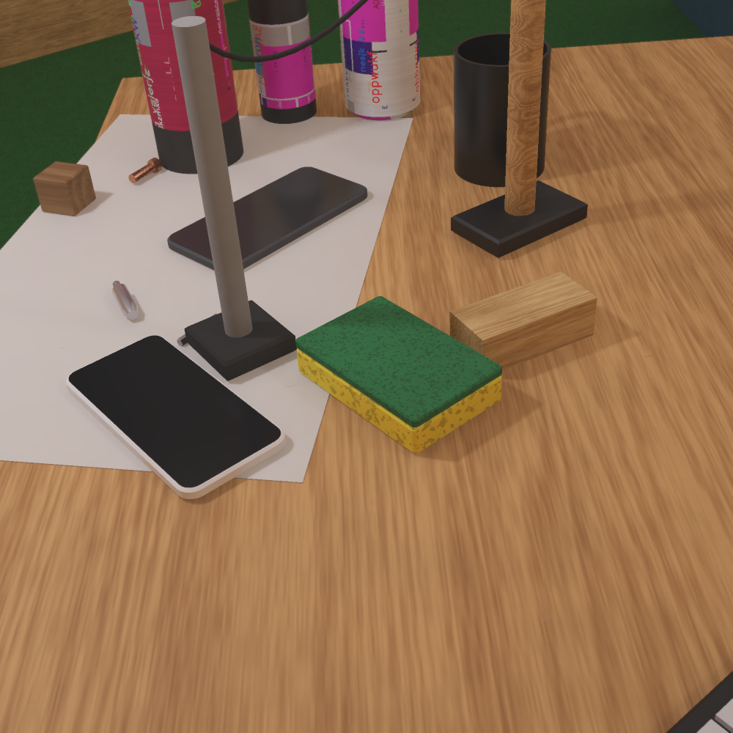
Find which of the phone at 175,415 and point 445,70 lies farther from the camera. point 445,70
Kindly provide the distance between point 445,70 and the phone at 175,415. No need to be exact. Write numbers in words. fifty-nine centimetres
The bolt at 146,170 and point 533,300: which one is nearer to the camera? point 533,300
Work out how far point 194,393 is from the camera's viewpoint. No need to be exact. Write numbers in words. sixty centimetres
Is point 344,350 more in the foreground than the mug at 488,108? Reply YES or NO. YES
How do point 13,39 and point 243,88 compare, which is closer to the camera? point 243,88
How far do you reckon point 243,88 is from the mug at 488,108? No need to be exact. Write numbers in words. thirty-four centimetres
